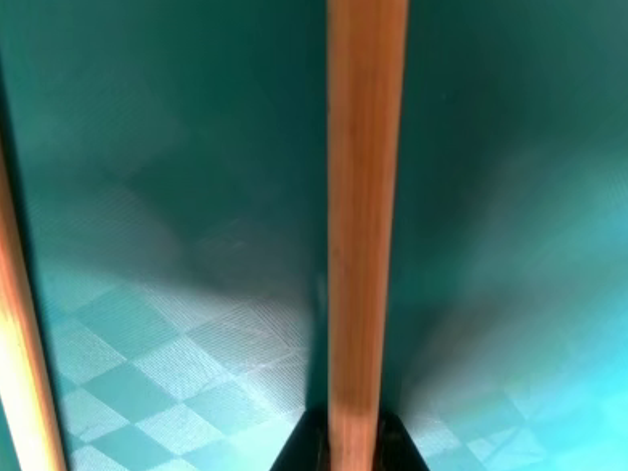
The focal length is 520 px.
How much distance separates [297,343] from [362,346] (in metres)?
0.012

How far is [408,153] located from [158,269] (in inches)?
1.59

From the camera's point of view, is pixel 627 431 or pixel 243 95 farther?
pixel 627 431

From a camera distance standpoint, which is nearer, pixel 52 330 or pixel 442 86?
pixel 442 86

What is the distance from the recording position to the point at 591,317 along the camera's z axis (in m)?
0.076

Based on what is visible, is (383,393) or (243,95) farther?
(383,393)

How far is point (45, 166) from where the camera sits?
0.235 ft

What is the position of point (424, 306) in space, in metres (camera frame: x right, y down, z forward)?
(0.017, 0.011, 0.078)

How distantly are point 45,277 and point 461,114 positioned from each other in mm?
65

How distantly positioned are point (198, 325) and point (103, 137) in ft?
0.106

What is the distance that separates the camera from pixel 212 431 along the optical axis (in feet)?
0.324

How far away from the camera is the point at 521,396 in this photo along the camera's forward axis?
0.087 meters

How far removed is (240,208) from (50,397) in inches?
2.20

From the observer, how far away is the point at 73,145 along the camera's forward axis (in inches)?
2.73

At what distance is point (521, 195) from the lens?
0.067 m

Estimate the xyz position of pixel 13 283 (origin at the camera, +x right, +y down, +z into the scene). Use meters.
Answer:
(-0.045, 0.007, 0.081)

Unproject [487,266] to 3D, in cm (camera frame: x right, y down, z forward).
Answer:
(2.5, 0.4, 7.3)

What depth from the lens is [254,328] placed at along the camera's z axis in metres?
0.083

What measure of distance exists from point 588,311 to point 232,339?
2.20 inches

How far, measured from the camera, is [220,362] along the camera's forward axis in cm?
8.8

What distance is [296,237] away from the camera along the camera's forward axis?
73 mm
